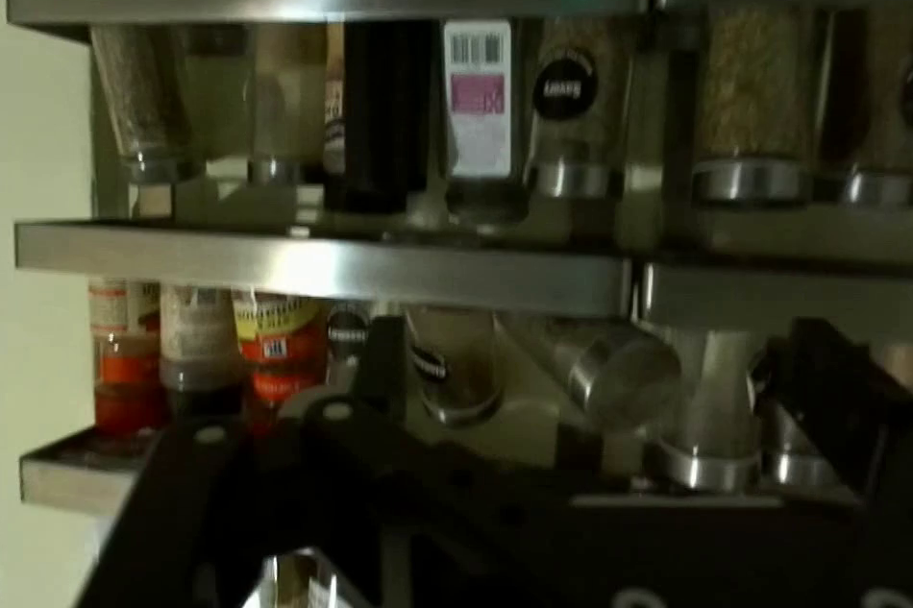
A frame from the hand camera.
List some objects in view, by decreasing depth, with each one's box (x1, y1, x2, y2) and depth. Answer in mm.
- red capped spice bottle: [88, 278, 168, 436], 396 mm
- glass spice jar: [90, 25, 203, 184], 362 mm
- metal shelf: [19, 429, 150, 516], 361 mm
- glass spice jar: [246, 24, 327, 186], 359 mm
- yellow red spice container: [233, 290, 328, 408], 356 mm
- glass spice jar: [406, 306, 503, 427], 328 mm
- black bottle: [324, 21, 434, 214], 314 mm
- black bottle white label: [443, 20, 513, 179], 308 mm
- black bottle white label: [532, 47, 599, 121], 289 mm
- metal shelf: [15, 221, 632, 317], 289 mm
- glass spice jar: [528, 17, 638, 199], 287 mm
- glass spice jar: [693, 7, 816, 207], 262 mm

